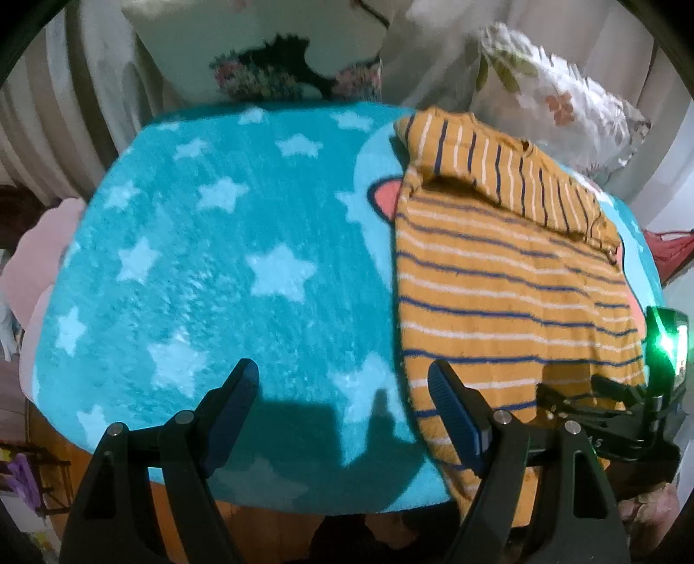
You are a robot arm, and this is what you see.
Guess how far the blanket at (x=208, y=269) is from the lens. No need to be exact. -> 21 cm
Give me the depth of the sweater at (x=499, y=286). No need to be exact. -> 22 cm
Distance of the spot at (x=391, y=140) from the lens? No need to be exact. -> 31 cm
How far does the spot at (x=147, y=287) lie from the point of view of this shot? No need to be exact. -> 19 cm
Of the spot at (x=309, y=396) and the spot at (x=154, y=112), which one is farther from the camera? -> the spot at (x=154, y=112)
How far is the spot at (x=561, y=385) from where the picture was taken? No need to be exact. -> 18 cm
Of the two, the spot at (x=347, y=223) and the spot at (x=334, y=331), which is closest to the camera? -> the spot at (x=334, y=331)
